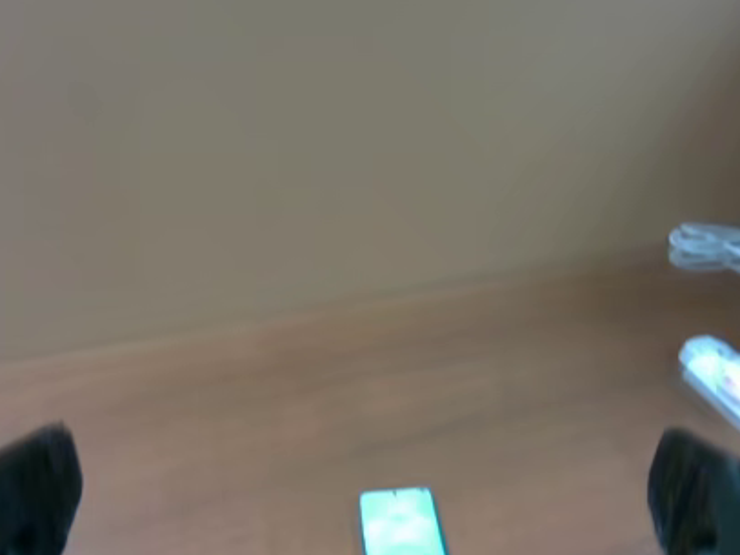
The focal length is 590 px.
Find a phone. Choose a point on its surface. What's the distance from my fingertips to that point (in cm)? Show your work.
Where the fingertips would meet: at (367, 457), depth ≈ 9.5 cm
Phone: at (399, 510), depth ≈ 53.1 cm
Ahead = object depth − fingertip depth = 53.1 − 9.5 = 43.6 cm
Right of the fingertips ≈ 2.4 cm
Down from the fingertips ≈ 20.2 cm
Total distance = √(ahead² + right² + down²) = √(43.6² + 2.4² + 20.2²) = 48.1 cm
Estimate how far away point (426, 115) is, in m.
0.65
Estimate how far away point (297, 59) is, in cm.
56.3
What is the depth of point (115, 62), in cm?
50.8
